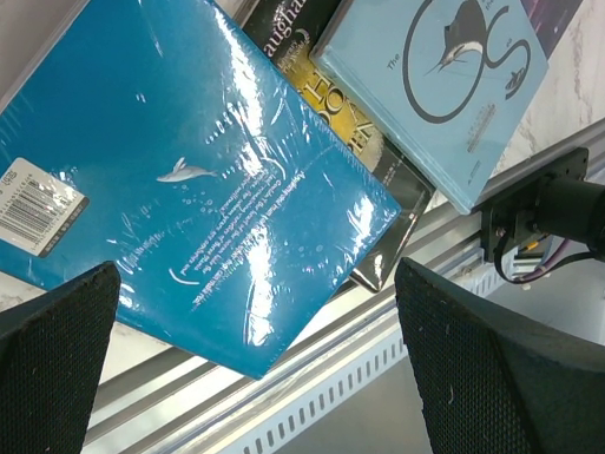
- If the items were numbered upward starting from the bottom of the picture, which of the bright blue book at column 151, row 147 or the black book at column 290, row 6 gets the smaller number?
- The bright blue book
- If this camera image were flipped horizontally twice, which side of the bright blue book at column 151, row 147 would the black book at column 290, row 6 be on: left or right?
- Right
